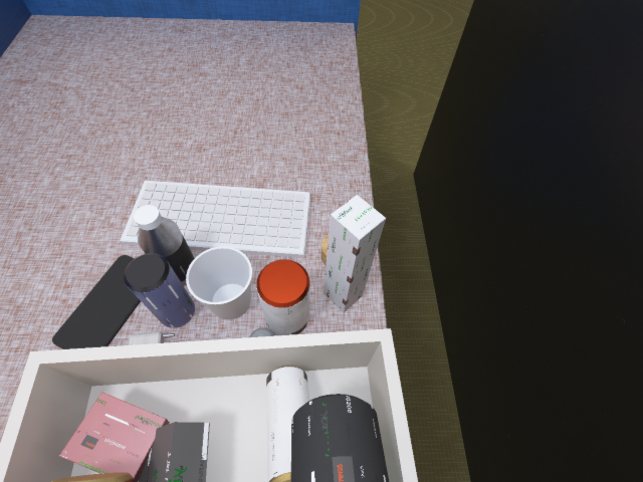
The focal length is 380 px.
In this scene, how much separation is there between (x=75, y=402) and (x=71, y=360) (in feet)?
0.320

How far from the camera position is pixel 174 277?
0.479 m

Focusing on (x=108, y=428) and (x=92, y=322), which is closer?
(x=108, y=428)

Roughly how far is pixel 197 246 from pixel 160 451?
0.301 meters

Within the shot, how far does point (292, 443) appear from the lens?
0.353 metres

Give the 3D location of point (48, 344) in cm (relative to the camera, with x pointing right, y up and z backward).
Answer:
(-38.6, -14.7, -53.8)

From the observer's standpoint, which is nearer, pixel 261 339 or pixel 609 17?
pixel 261 339

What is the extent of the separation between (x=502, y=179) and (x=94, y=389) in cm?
84.0

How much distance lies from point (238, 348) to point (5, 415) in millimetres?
337

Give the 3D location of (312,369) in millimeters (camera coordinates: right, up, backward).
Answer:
(-12, -175, -520)

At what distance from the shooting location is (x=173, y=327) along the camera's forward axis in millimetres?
551

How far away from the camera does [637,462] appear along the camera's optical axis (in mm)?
489

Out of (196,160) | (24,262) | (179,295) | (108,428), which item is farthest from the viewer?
(196,160)

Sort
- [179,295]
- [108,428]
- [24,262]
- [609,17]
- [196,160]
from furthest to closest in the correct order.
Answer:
[196,160] > [24,262] > [609,17] > [179,295] > [108,428]

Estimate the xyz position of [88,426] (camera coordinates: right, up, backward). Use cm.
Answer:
(-26.1, -20.8, -42.7)

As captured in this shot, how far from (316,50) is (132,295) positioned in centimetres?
71.6

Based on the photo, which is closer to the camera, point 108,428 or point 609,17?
point 108,428

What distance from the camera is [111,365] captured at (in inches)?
17.02

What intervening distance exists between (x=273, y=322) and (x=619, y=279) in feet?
1.555

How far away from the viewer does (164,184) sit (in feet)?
2.219

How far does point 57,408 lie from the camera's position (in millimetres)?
435

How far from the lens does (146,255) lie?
46.7 centimetres

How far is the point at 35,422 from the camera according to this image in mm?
398
